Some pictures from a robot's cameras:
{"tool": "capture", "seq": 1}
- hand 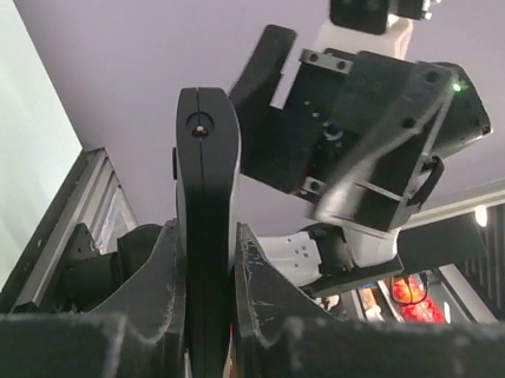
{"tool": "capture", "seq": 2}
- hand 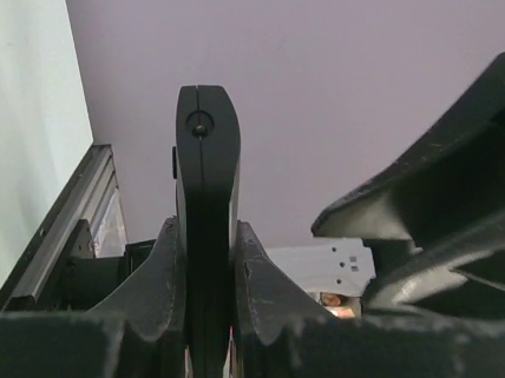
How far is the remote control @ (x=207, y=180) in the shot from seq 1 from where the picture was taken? 93 mm
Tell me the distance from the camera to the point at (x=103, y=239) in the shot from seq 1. 671 mm
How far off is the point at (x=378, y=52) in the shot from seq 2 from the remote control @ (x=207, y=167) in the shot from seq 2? 680 mm
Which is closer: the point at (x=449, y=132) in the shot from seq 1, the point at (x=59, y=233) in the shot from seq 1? the point at (x=449, y=132) in the shot from seq 1
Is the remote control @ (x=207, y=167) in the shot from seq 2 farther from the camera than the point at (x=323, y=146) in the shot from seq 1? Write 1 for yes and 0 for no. 0
